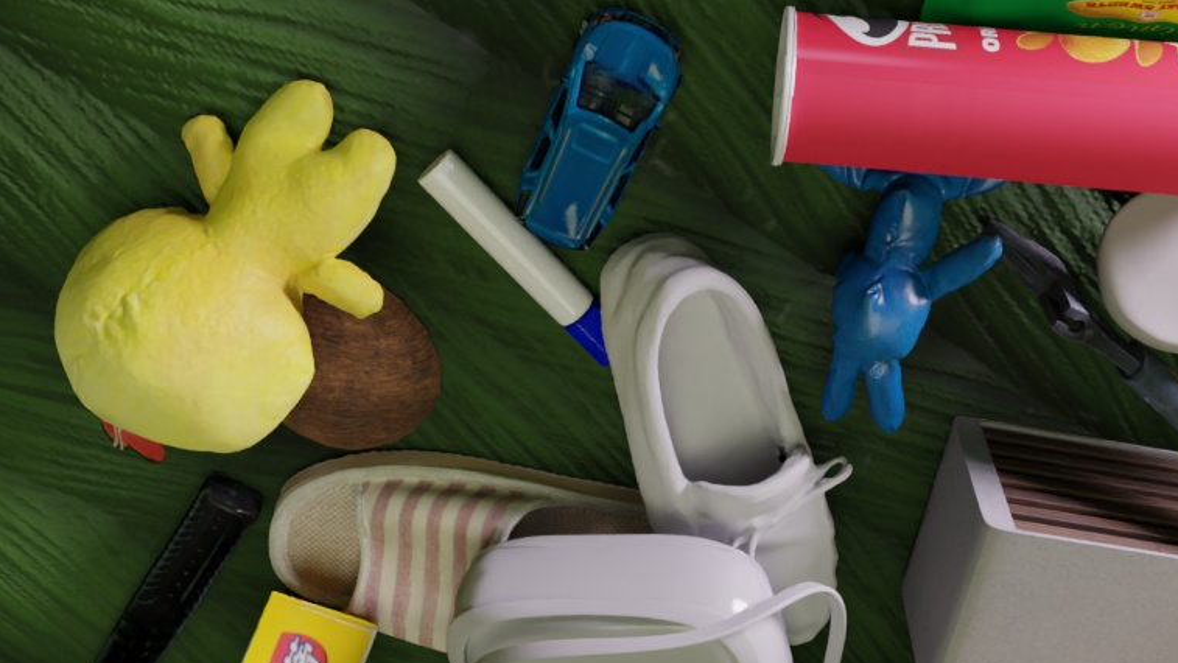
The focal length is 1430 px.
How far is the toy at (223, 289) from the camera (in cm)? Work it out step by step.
Opposite edges: (368, 129), (114, 429)
Physical span parallel to the image plane ≈ 18.9 cm
Span in the image = √((368 − 114)² + (429 − 129)²) = 393 px
Depth = focal length × physical span ÷ span in the image = 1430 × 18.9 ÷ 393 = 68.8 cm
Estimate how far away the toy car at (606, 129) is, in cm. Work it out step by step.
Opposite edges: (647, 19), (545, 242)
Physical span parallel to the image plane ≈ 11.8 cm
Span in the image = √((647 − 545)² + (242 − 19)²) = 245 px
Depth = focal length × physical span ÷ span in the image = 1430 × 11.8 ÷ 245 = 68.9 cm
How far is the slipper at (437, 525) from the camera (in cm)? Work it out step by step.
Opposite edges: (308, 467), (643, 532)
Physical span parallel to the image plane ≈ 19.3 cm
Span in the image = √((643 − 308)² + (532 − 467)²) = 341 px
Depth = focal length × physical span ÷ span in the image = 1430 × 19.3 ÷ 341 = 80.9 cm
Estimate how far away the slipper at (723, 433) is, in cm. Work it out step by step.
Opposite edges: (632, 239), (832, 586)
Physical span parallel to the image plane ≈ 21.1 cm
Span in the image = √((832 − 632)² + (586 − 239)²) = 401 px
Depth = focal length × physical span ÷ span in the image = 1430 × 21.1 ÷ 401 = 75.2 cm
